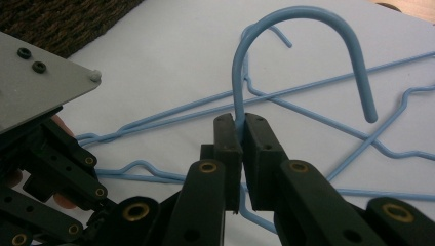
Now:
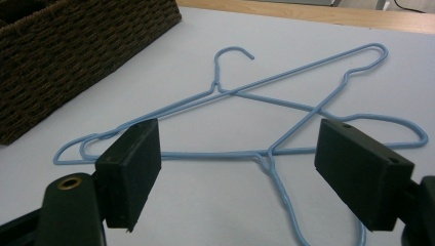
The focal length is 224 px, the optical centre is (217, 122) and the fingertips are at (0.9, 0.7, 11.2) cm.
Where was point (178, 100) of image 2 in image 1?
[199, 98]
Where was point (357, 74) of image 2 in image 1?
[419, 94]
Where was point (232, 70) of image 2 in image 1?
[264, 59]
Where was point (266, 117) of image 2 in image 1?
[309, 139]
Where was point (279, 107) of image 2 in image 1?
[324, 126]
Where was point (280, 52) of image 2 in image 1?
[325, 43]
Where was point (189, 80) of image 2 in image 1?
[208, 67]
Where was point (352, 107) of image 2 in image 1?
[409, 140]
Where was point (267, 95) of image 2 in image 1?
[310, 108]
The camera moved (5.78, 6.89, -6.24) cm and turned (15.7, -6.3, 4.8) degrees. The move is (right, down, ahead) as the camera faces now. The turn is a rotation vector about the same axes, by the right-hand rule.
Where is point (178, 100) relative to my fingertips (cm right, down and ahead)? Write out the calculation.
In image 1: (199, 98)
Lens distortion: small
Corrected for the turn = (199, 98) rotated by (-15.7, 6.3, -4.8) degrees = (224, 160)
Parallax in y = 160 - 100 = 60 px
Pixels from centre = 160 - 122 = 38 px
Depth = (focal length * move down - pixels from centre * move ahead) / parallax = (224 * 6.89 - 38 * (-6.24)) / 60 = (1543.36 - (-237.12)) / 60 = 1780.48 / 60 = 29.7 cm
Right of the camera = (x - centre x) * depth / focal length = (178 - 217) * 29.7 / 224 = -5.2 cm
Down from the camera = (y - centre y) * depth / focal length = (100 - 122) * 29.7 / 224 = -2.9 cm
Offset = (right, down, depth) - fingertips = (-5.2, -2.9, 29.7) - (0.9, 0.7, 11.2) = (-6.1, -3.6, 18.5) cm
If I closed now, would that point be between the fingertips? no
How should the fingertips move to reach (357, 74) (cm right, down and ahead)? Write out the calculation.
In image 1: (419, 94)
Lens distortion: small
Corrected for the turn = (419, 94) rotated by (-15.7, 6.3, -4.8) degrees = (466, 136)
Parallax in x = 466 - 357 = 109 px
Pixels from centre = 466 - 217 = 249 px
Depth = (focal length * move right - pixels from centre * move ahead) / parallax = (224 * 5.78 - 249 * (-6.24)) / 109 = (1294.72 - (-1553.76)) / 109 = 2848.48 / 109 = 26.1 cm
Right of the camera ≈ 16.5 cm
Down from the camera ≈ -5.7 cm
Offset = (right, down, depth) - fingertips = (16.5, -5.7, 26.1) - (0.9, 0.7, 11.2) = (15.6, -6.4, 14.9) cm
If I closed now, would that point be between the fingertips? no
